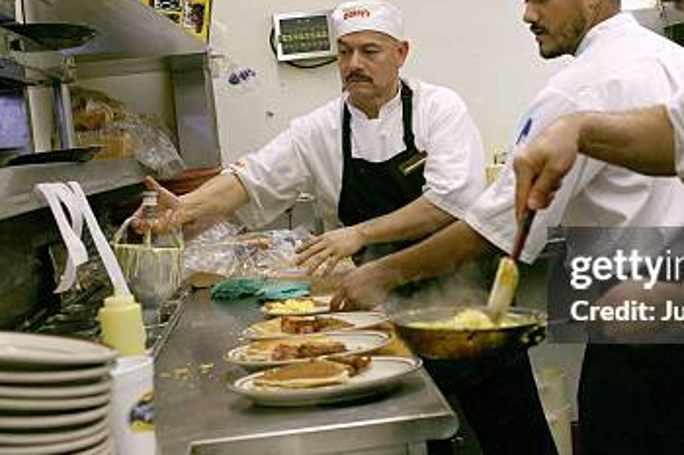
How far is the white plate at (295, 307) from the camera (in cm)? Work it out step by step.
Opposite edges: (261, 308), (330, 304)
Physical span ≈ 17.4 cm
Apparent span = √((330 - 261)² + (308 - 304)²) = 69 px
Focal length ≈ 950 px
Distance = focal length × physical span / apparent span = 950 × 17.4 / 69 = 239.6 cm
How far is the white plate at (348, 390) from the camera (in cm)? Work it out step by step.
Opposite edges: (238, 395), (421, 368)
Physical span ≈ 29.6 cm
Apparent span = √((421 - 238)² + (395 - 368)²) = 185 px
Distance = focal length × physical span / apparent span = 950 × 29.6 / 185 = 152.0 cm
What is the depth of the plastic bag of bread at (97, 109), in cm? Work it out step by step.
Opposite edges: (71, 112), (124, 112)
Physical span ≈ 20.8 cm
Apparent span = 124 - 71 = 53 px
Distance = focal length × physical span / apparent span = 950 × 20.8 / 53 = 372.8 cm
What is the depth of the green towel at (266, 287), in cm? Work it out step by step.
Opposite edges: (212, 288), (309, 289)
Physical span ≈ 27.3 cm
Apparent span = √((309 - 212)² + (289 - 288)²) = 97 px
Distance = focal length × physical span / apparent span = 950 × 27.3 / 97 = 267.4 cm
